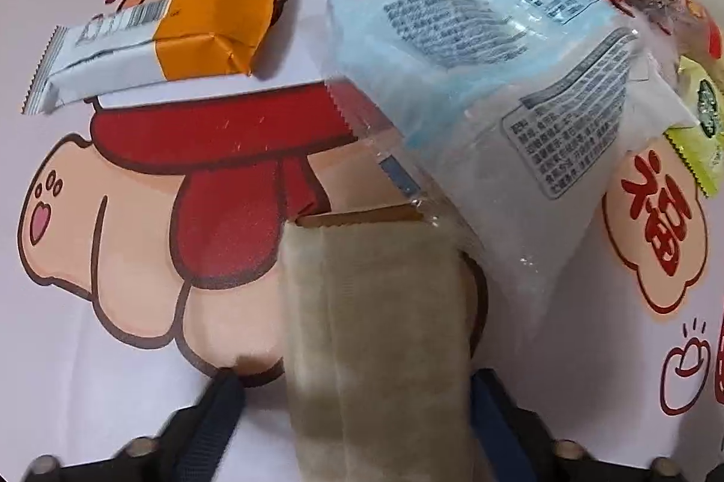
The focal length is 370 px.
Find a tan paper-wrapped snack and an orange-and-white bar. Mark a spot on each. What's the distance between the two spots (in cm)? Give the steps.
Tan paper-wrapped snack: pixel (381, 383), depth: about 10.4 cm
Orange-and-white bar: pixel (154, 51), depth: about 10.6 cm
Offset across the image: about 14.3 cm
Depth offset = 10.6 - 10.4 = 0.2 cm
Total distance = sqrt(offset across the image^2 + depth offset^2) = sqrt(14.3^2 + 0.2^2) = 14.3 cm
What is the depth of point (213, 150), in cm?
12.3
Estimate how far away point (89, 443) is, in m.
0.120
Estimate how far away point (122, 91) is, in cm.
12.3
